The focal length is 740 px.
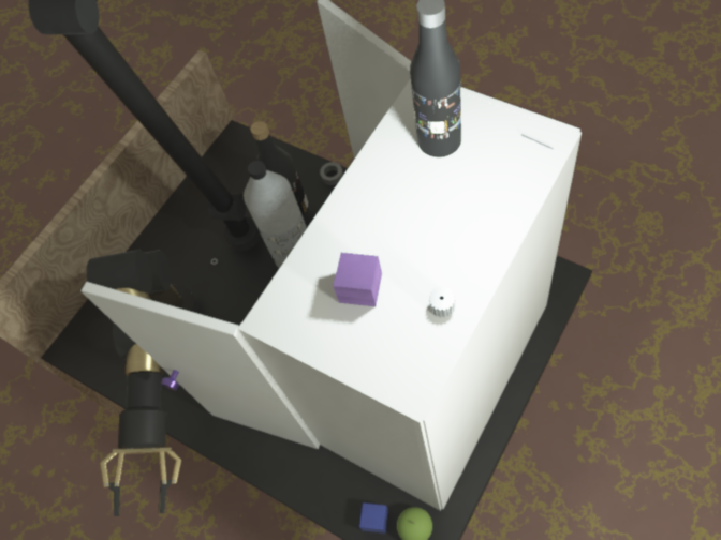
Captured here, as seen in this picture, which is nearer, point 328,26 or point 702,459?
point 328,26

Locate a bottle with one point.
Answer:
[436,84]

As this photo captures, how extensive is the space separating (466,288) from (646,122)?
1.787 metres

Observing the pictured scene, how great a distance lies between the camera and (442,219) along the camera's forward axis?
927mm

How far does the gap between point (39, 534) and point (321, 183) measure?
49.20 inches

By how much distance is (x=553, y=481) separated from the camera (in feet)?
6.214

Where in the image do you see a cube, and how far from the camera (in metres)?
[357,279], 0.851 metres

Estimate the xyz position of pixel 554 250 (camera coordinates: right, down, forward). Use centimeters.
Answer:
(31.9, -3.3, 119.9)

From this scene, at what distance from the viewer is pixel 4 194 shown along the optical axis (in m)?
2.599

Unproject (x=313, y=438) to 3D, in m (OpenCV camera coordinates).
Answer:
(-0.083, 0.301, 1.316)

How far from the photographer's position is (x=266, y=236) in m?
1.424

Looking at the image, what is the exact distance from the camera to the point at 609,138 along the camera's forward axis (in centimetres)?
237.2

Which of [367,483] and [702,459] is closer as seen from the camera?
[367,483]

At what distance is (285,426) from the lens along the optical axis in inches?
50.22

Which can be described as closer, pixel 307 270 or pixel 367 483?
pixel 307 270

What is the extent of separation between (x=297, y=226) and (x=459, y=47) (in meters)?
1.495

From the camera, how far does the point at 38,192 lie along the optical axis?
258.4 centimetres

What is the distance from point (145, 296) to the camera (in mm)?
1267

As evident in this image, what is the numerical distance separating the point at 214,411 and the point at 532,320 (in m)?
0.613
